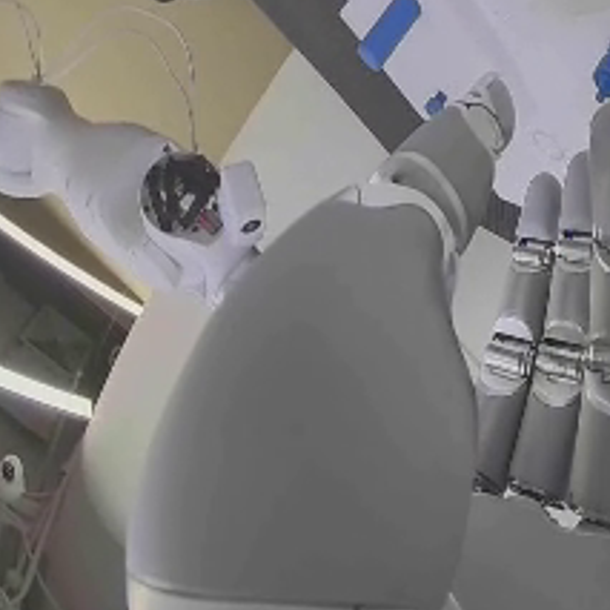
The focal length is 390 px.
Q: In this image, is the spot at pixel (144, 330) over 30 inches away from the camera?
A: yes
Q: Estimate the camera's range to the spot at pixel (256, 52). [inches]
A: Somewhere near 83.1 inches.
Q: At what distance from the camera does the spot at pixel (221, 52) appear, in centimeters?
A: The spot at pixel (221, 52) sits about 217.8 centimeters away.
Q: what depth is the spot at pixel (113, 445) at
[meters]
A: Approximately 1.480 meters.
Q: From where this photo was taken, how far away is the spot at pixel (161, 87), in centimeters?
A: Maybe 227.6 centimeters.
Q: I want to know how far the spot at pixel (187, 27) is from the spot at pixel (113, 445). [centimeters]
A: That's roughly 189.2 centimeters.
